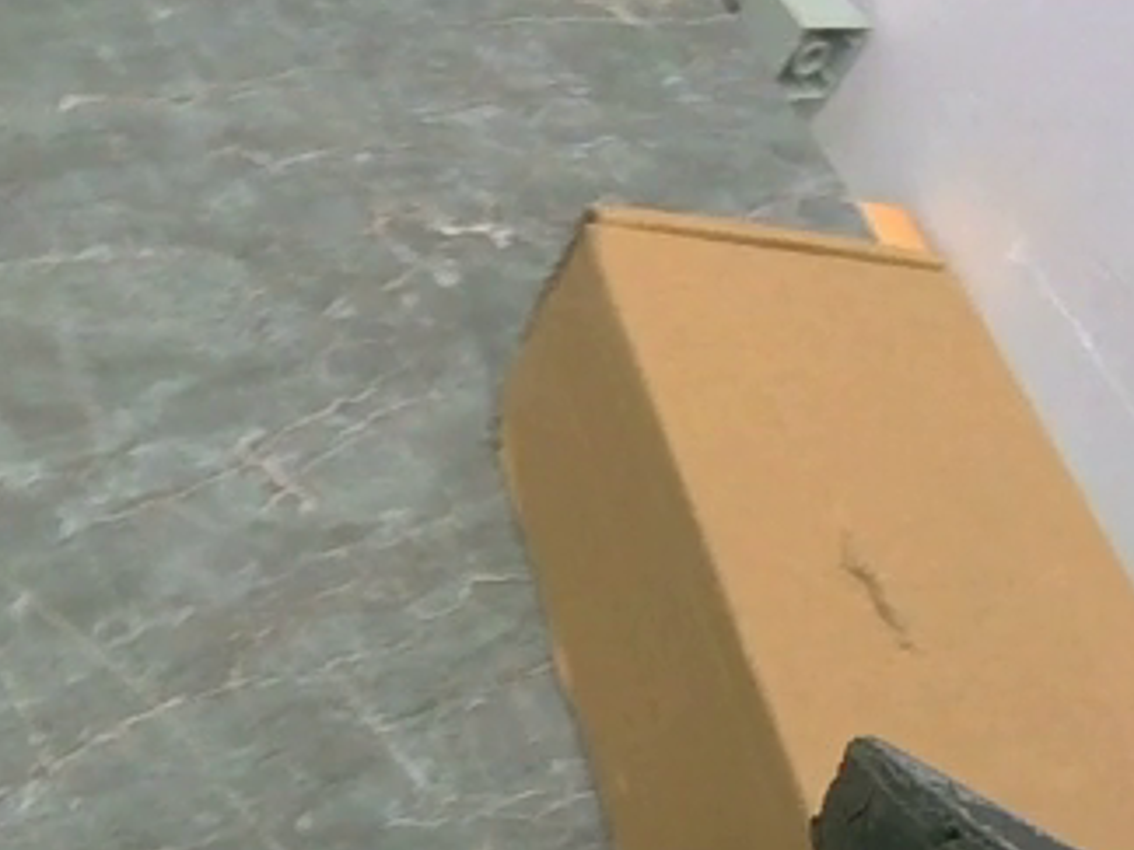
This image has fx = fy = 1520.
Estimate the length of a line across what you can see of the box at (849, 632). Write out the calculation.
Real size ≈ 10.6 cm
Edges: (591, 755), (1094, 518)
Apparent size = √((1094 - 591)² + (755 - 518)²) = 556 px
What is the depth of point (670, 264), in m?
0.301
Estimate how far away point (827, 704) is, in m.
0.241
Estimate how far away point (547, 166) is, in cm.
40.6
